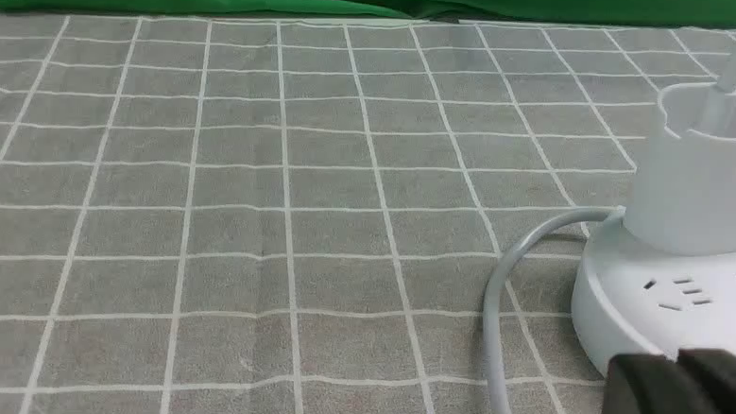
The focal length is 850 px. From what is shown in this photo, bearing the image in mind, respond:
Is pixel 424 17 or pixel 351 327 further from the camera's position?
pixel 424 17

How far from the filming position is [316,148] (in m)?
0.460

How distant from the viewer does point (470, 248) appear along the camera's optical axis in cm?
39.5

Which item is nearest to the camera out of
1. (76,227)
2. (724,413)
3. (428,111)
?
(724,413)

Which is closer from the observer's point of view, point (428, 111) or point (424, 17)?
point (428, 111)

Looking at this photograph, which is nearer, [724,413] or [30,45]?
[724,413]

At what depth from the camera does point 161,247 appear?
1.250ft

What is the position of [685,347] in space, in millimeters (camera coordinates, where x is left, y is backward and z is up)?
(-113, -308, -50)

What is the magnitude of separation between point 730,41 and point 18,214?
0.497 meters

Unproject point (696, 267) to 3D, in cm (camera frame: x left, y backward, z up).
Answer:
(-13.2, -34.7, -2.4)

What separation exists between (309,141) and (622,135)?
0.591 feet

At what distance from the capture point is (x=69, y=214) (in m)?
0.396

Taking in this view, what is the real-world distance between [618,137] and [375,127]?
14.0 cm

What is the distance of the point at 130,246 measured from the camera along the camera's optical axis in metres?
0.379

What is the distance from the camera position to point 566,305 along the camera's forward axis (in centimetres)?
36.6

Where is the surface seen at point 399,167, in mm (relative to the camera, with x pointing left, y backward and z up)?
(-16, -451, 21)

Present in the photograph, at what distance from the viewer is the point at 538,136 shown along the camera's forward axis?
19.18 inches

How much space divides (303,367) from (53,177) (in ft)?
0.586

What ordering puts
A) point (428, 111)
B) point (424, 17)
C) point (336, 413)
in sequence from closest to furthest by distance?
point (336, 413) < point (428, 111) < point (424, 17)

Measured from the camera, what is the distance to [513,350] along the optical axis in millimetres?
341

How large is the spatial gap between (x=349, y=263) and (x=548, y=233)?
9.9 centimetres

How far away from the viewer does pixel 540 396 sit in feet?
1.054

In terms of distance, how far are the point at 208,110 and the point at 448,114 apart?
5.50 inches
